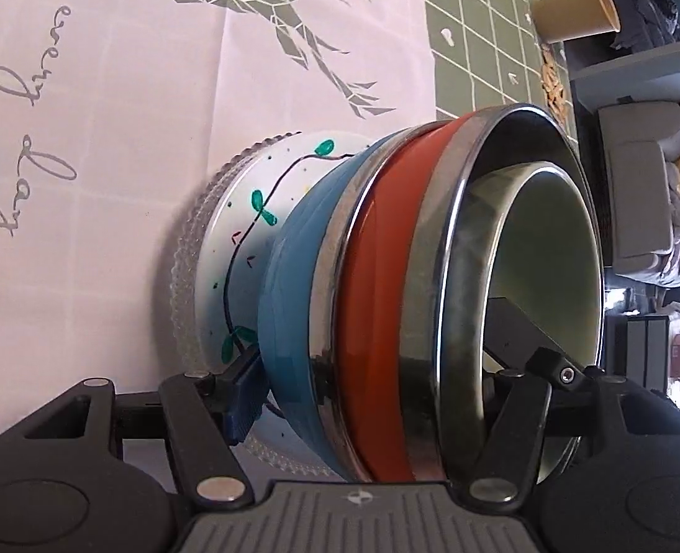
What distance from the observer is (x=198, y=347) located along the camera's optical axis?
0.160 metres

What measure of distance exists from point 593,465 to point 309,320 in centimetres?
7.2

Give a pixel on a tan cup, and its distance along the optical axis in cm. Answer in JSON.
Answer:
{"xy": [574, 9], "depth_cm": 39.3}

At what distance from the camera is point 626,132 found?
221.3 centimetres

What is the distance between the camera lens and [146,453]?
0.157 m

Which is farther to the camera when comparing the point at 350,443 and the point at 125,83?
the point at 125,83

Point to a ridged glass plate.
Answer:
[204,227]

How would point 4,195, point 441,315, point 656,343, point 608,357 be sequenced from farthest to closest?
point 608,357
point 656,343
point 4,195
point 441,315

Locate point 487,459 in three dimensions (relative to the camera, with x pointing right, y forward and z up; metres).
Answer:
(0.024, 0.069, -0.030)

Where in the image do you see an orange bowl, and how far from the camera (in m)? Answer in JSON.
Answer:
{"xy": [376, 302], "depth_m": 0.102}

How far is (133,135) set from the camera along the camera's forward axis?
16.8 cm

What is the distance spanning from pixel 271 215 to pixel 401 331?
0.327ft

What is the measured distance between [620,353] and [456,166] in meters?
3.132

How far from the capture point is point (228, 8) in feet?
0.635

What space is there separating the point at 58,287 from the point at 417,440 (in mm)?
134

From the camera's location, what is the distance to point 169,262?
0.585 feet

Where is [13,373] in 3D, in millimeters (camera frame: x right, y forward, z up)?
(-118, 135, -37)

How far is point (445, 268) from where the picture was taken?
0.096 meters

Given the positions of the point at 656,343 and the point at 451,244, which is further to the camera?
the point at 656,343

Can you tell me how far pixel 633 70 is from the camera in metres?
1.980
